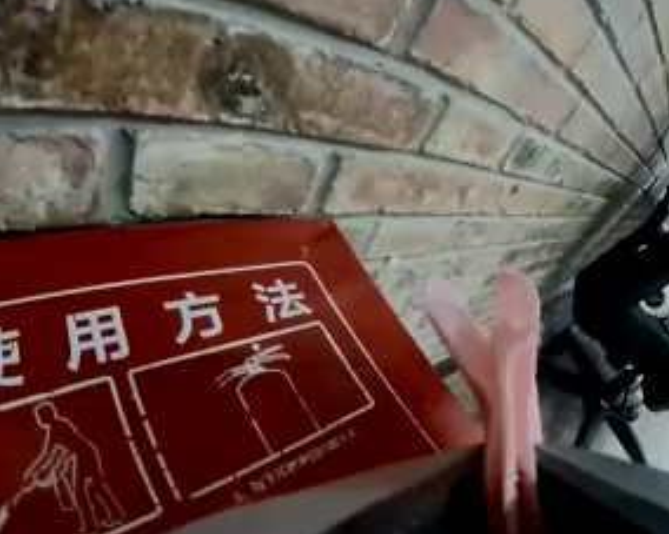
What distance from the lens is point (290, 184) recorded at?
0.23 m

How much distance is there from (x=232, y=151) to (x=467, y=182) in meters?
0.22

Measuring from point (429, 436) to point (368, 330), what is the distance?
0.06m

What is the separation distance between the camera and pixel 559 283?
0.97 m

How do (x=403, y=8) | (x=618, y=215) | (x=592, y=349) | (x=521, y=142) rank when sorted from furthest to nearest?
(x=592, y=349)
(x=618, y=215)
(x=521, y=142)
(x=403, y=8)

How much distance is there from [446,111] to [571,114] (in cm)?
19.2

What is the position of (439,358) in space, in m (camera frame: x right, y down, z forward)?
(0.225, 0.210, 0.769)

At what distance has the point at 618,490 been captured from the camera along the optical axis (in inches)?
2.02

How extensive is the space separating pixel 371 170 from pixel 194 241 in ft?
0.42

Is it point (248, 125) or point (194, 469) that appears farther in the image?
point (248, 125)

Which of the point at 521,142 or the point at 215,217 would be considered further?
the point at 521,142

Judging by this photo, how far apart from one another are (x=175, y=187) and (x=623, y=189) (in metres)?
0.88

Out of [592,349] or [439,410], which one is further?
[592,349]

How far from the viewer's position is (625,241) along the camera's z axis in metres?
0.63

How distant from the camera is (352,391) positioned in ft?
0.50

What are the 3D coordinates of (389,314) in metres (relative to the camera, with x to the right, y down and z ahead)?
(0.029, 0.026, 0.196)

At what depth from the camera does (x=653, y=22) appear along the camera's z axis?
0.776 feet

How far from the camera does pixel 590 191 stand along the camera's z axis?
1.708 ft

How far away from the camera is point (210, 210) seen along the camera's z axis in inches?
8.52

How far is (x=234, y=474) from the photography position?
116mm

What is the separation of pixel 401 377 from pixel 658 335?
696 millimetres

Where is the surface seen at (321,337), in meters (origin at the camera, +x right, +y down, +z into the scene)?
(-0.007, 0.032, 0.169)

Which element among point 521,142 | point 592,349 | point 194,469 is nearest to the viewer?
point 194,469
